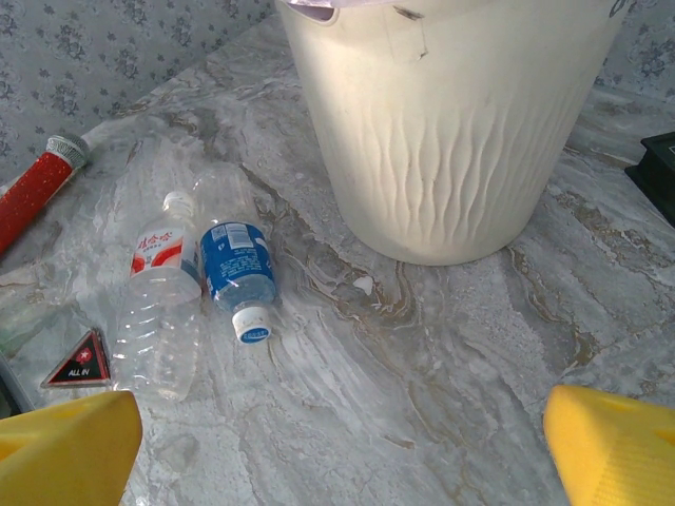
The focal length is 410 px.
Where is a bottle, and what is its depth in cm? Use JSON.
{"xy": [153, 364], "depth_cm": 38.8}
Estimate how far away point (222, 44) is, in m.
0.796
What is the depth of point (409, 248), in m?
0.389
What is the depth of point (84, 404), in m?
0.084
